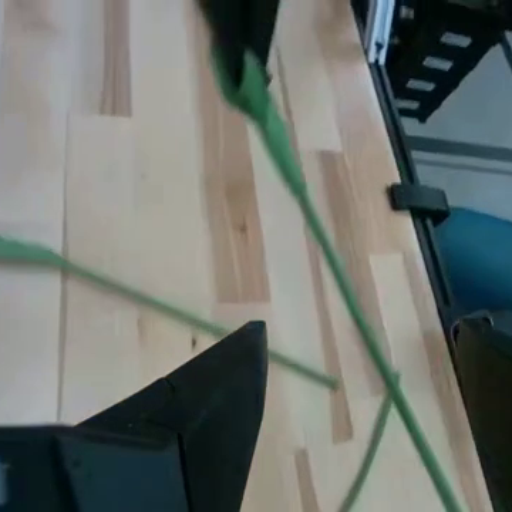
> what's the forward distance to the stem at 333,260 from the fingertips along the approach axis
~24.5 centimetres
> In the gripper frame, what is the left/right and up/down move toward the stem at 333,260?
0.5 centimetres to the left, 6.9 centimetres down
